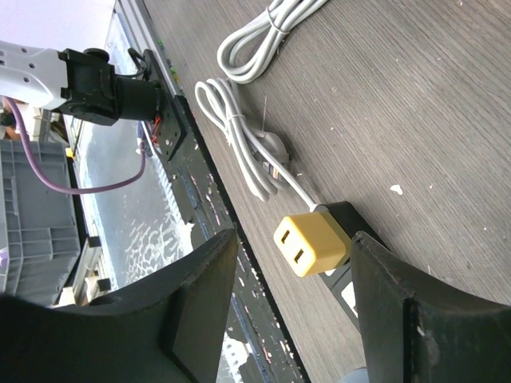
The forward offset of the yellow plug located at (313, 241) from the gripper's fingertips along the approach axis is 0.045 m.
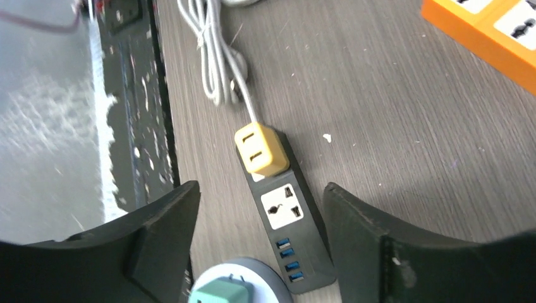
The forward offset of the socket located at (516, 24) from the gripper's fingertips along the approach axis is 0.125 m.
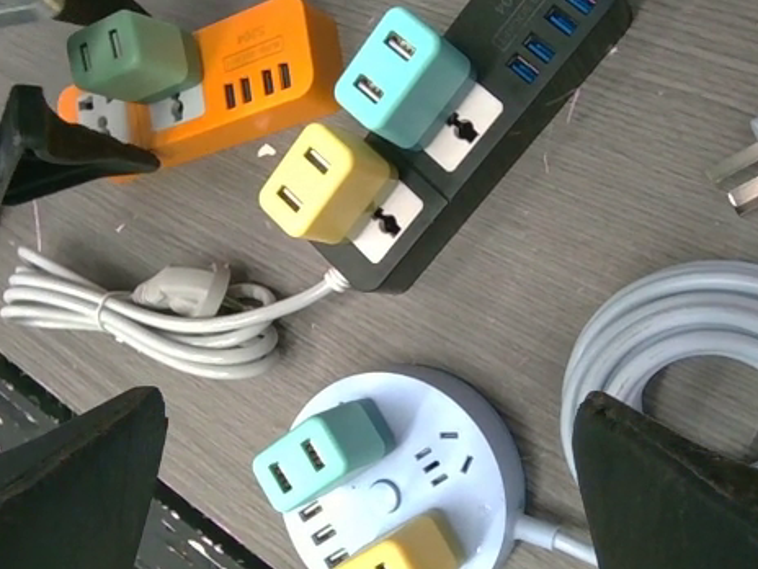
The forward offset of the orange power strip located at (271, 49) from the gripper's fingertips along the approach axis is 0.217 m.
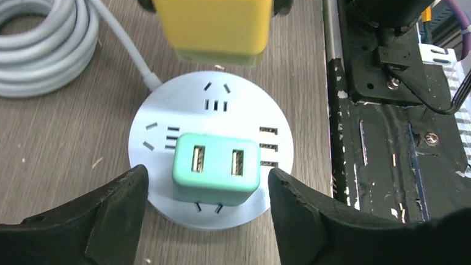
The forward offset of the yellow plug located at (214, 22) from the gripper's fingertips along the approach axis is 0.005 m.
